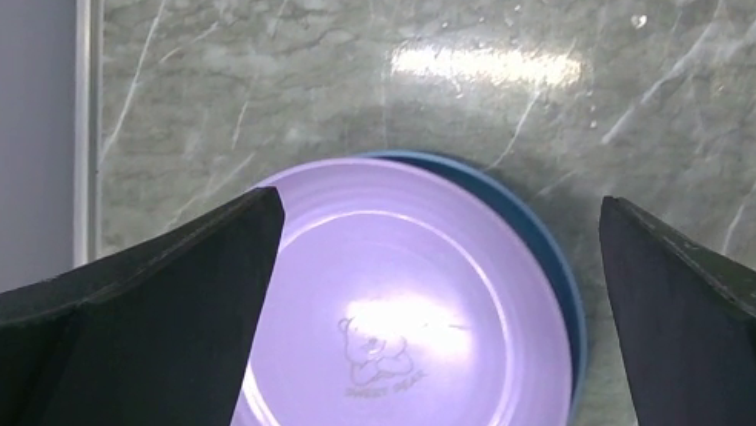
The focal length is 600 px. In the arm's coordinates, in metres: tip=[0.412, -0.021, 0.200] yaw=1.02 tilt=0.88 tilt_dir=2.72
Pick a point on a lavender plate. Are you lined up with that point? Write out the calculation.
Lavender plate: at (409, 369)
Going straight down, the gripper lands at: (508, 164)
Gap right in the picture ≈ -0.045 m
Gap up in the picture ≈ -0.104 m
Picture right, in the arm's axes = (cos(yaw), sin(yaw)) = (cos(1.02), sin(1.02)) = (0.523, 0.852)
Picture up, in the arm's axes = (-sin(yaw), cos(yaw)) = (-0.852, 0.523)
Move = gap right * picture right + gap up * picture up = -0.045 * (0.523, 0.852) + (-0.104) * (-0.852, 0.523) = (0.065, -0.093) m
New position = tip + move = (0.412, -0.021) + (0.065, -0.093) = (0.477, -0.114) m
Distance to move = sqrt(0.065^2 + (-0.093)^2) = 0.113 m
Lined up (within 0.02 m)? 0.113 >= 0.02, so no
